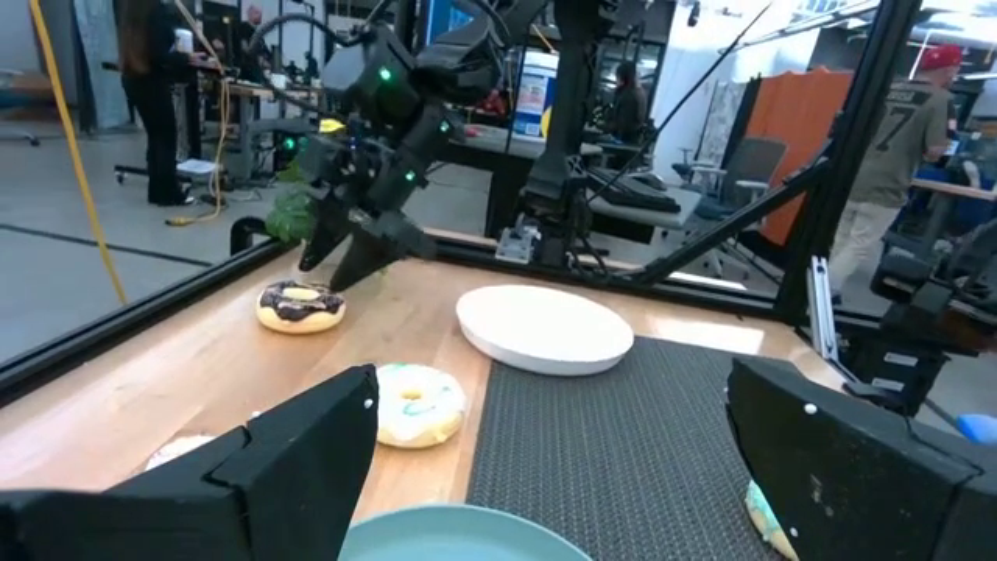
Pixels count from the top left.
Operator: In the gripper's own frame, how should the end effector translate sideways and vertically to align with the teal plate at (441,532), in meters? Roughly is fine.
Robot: 0.04 m left; 0.17 m down
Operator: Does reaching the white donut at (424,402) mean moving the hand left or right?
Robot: Left
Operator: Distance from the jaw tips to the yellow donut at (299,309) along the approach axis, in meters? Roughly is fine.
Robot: Roughly 0.35 m
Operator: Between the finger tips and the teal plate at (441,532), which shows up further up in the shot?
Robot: The finger tips
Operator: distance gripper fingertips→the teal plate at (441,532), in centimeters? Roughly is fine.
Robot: Roughly 21 cm
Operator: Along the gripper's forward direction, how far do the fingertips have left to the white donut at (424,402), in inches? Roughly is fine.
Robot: Roughly 9 in
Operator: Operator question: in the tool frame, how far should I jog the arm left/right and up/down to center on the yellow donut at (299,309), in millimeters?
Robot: 206 mm left; 131 mm down
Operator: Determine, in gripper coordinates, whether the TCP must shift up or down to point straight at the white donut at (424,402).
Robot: Down
